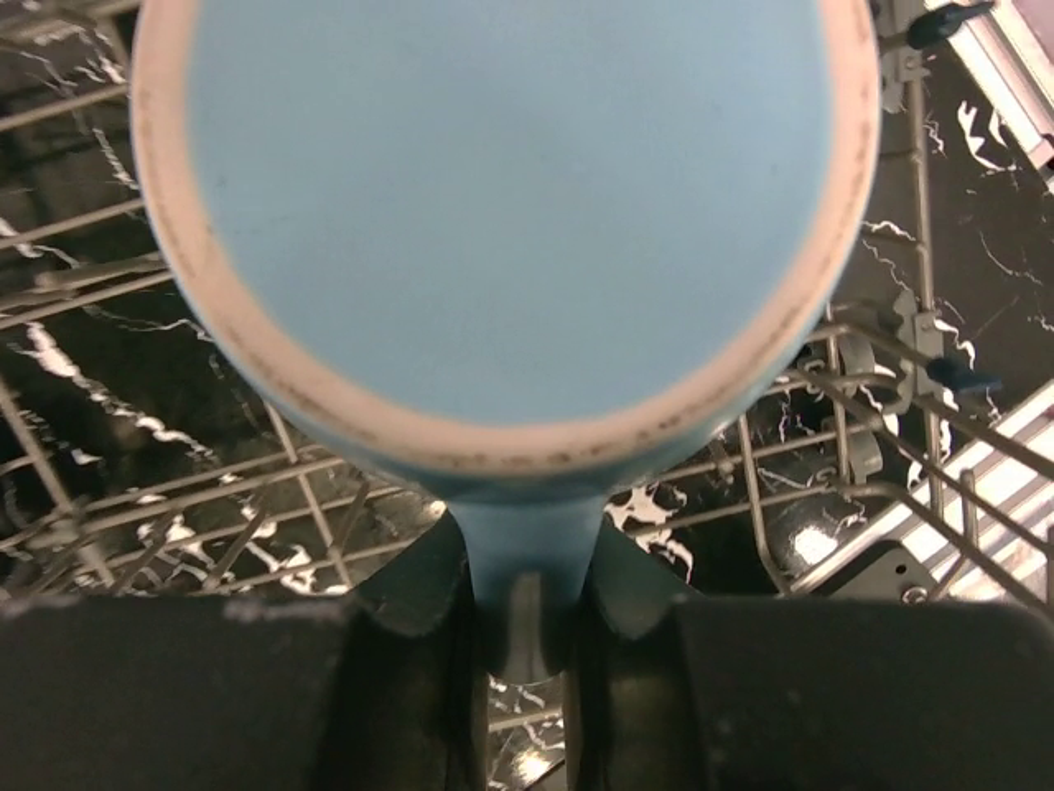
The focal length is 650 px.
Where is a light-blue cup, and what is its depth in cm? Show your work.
Location: (511, 243)
Edge pixels: (200, 313), (817, 313)
Size in pixels = 817 - 200 = 617 px
Physical size: about 5.9 cm
Depth = focal length * physical size / size in pixels = 650 * 5.9 / 617 = 6.2 cm
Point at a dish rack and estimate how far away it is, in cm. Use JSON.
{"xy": [972, 528], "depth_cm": 34.0}
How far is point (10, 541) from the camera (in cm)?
32.9
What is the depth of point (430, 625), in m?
0.065
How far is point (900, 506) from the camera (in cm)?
34.1
